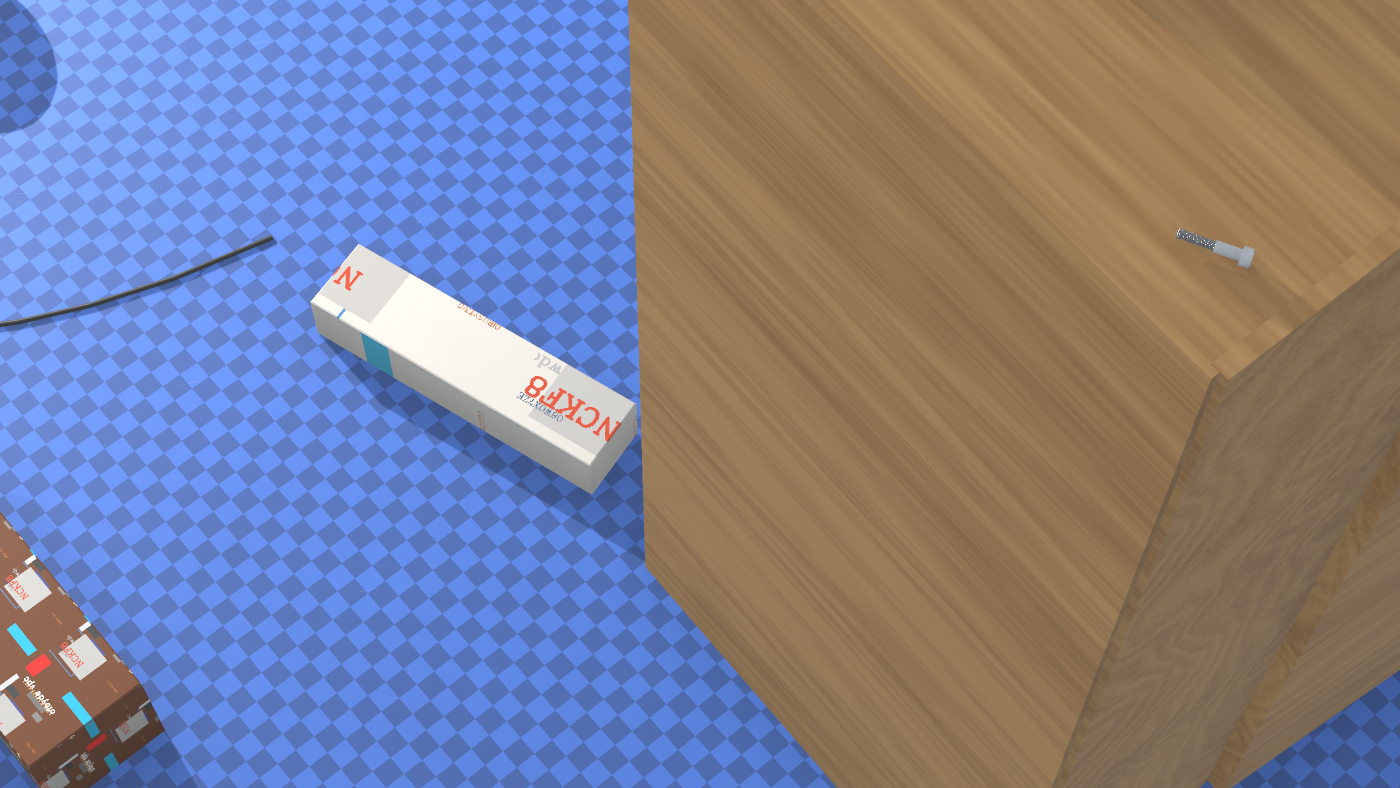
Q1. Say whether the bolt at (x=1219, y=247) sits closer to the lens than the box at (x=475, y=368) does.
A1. yes

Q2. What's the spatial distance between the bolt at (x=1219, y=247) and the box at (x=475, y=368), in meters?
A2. 0.72 meters

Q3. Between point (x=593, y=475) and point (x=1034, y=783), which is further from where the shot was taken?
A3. point (x=593, y=475)

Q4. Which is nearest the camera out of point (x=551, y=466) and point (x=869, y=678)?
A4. point (x=869, y=678)

